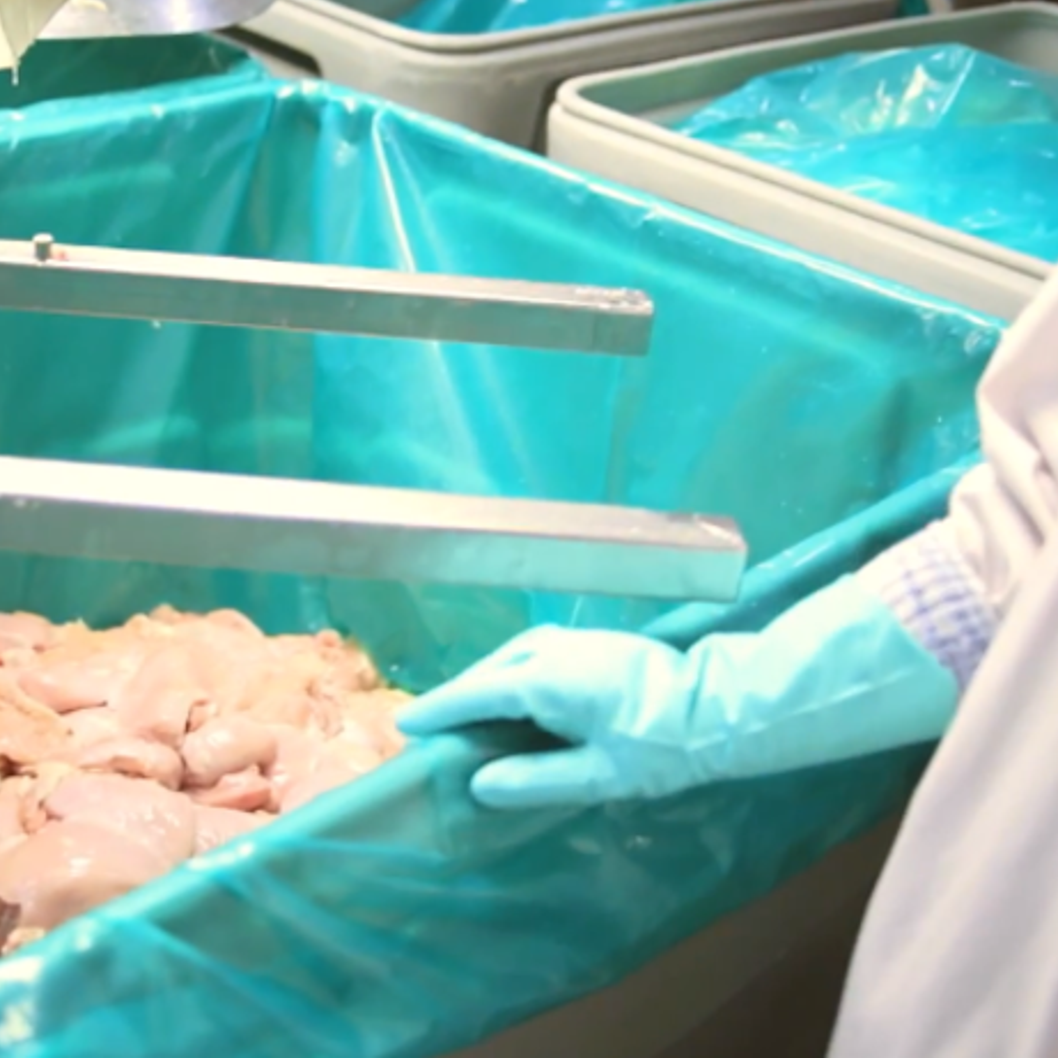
Input: If I drew a straight line from point (30, 522) to the blue checkered cuff near (935, 600), how long would it be? Give it in mm. Format: JSON
Output: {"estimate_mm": 463}
Input: The blue checkered cuff — depth? Give it in mm. Format: JSON
Output: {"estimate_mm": 1094}
Input: Distance of the blue rubber glove near (698, 701) relative to point (685, 556)? Give it in mm. Format: JSON
Output: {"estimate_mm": 99}
Input: which of point (30, 522) and point (625, 253) does the camera see from farther away
Format: JSON
Output: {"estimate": "point (625, 253)"}
Input: Am I right that point (685, 556) is closer to the camera than point (510, 191), or not? Format: JSON
Output: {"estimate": true}
Input: Along the viewing direction, how far away is the blue rubber glove? Give it in mm. Format: JSON
Output: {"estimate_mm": 1072}
Input: Find the distance between point (625, 253) and point (510, 191). Give it in mm. Format: JSON
Output: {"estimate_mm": 108}
